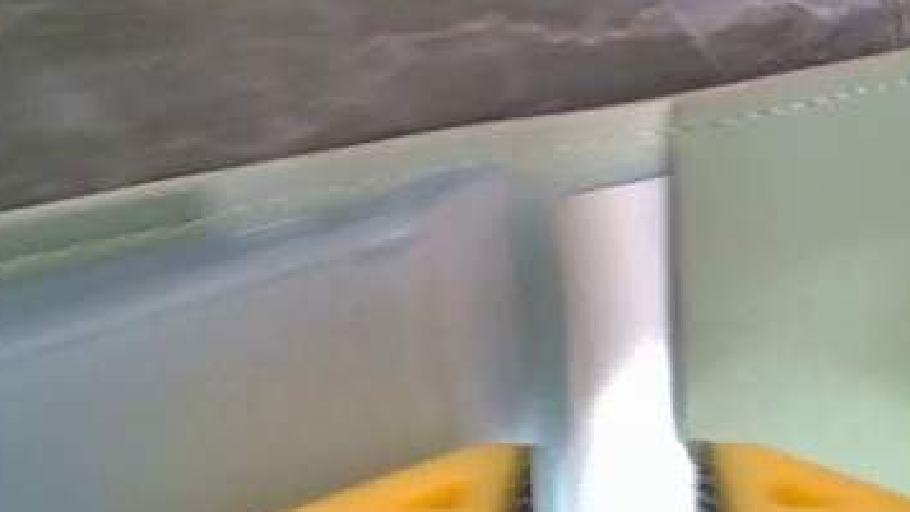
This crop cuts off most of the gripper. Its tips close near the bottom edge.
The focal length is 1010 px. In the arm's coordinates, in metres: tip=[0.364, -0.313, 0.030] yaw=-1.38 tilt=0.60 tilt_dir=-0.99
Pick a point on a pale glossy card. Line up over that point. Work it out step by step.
Pale glossy card: pixel (607, 268)
Spot straight below the gripper: (553, 432)
Offset right in the image ≈ 0.007 m
Offset up in the image ≈ 0.016 m
Image right, in the arm's axes = (cos(yaw), sin(yaw)) = (cos(-1.38), sin(-1.38)) = (0.190, -0.982)
Image up, in the arm's axes = (-sin(yaw), cos(yaw)) = (0.982, 0.190)
Move = offset right · image right + offset up · image up = 0.007 · (0.190, -0.982) + 0.016 · (0.982, 0.190) = (0.017, -0.004) m
Target = tip + move = (0.364, -0.313) + (0.017, -0.004) = (0.381, -0.317) m
Length of the move = √(0.017² + (-0.004)²) = 0.017 m
Lined up before moving (within 0.02 m)? 0.017 < 0.02, so yes
